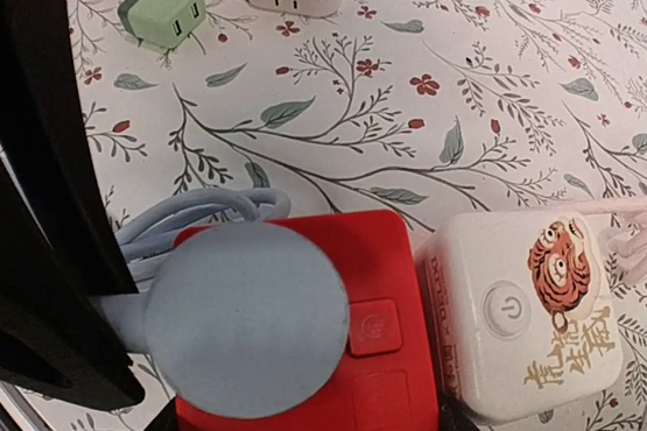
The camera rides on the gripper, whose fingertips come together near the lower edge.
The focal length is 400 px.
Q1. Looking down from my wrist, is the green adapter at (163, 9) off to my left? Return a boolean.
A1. True

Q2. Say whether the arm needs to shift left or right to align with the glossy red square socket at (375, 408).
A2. right

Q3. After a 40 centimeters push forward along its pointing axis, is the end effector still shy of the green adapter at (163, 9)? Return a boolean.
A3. False

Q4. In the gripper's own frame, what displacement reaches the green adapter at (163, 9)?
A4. 8.6 centimeters to the left, 11.0 centimeters up, 18.3 centimeters forward

